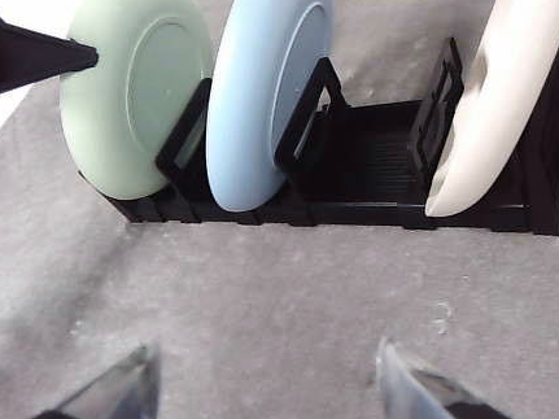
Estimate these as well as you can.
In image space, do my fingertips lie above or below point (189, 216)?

below

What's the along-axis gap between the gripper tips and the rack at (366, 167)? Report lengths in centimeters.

33.9 cm

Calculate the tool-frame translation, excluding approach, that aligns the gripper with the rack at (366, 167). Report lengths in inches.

3.0 in right and 1.6 in down

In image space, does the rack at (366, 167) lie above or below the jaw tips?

above

